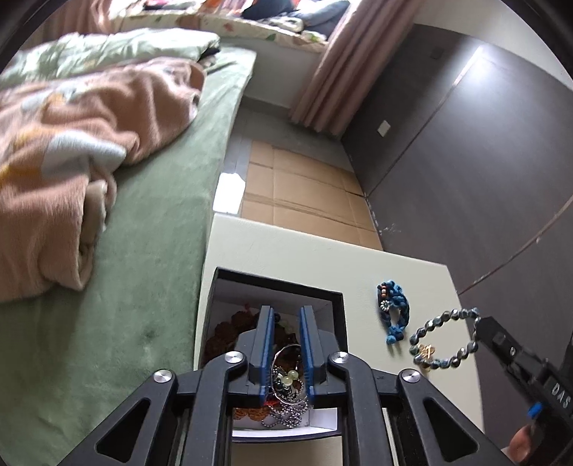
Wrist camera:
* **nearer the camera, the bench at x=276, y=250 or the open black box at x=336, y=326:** The open black box.
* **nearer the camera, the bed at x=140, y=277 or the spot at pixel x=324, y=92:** The bed at x=140, y=277.
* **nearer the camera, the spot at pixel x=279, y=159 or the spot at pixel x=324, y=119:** The spot at pixel x=279, y=159.
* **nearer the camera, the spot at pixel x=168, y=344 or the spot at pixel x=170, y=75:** The spot at pixel x=168, y=344.
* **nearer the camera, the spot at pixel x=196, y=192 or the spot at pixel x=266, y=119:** The spot at pixel x=196, y=192.
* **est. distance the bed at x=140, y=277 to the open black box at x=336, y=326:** 179 mm.
